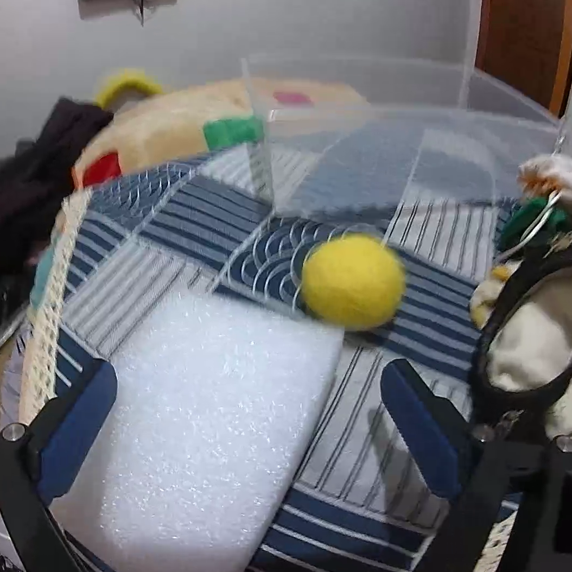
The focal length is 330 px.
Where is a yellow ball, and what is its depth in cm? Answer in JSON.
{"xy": [353, 281], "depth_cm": 13.7}
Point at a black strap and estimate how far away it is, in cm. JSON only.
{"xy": [521, 272], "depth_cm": 12.3}
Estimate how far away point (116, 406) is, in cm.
12.0
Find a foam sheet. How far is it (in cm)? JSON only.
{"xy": [195, 430], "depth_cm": 11.5}
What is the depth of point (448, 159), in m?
0.18
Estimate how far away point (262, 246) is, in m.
0.20
